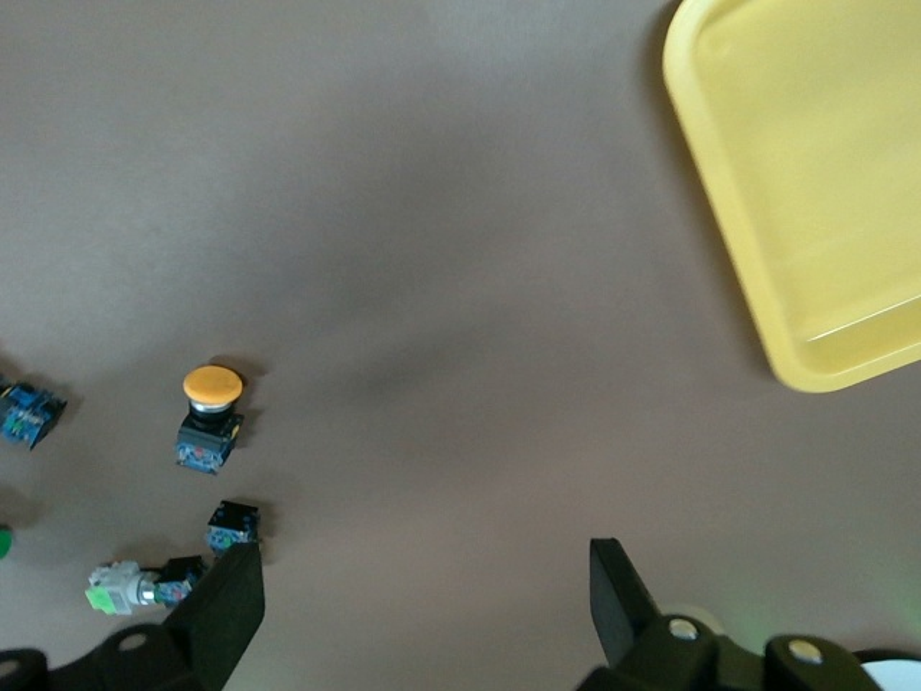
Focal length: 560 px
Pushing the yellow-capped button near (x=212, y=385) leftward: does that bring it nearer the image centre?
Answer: no
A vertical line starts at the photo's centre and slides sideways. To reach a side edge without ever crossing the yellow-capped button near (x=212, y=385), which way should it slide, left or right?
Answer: right
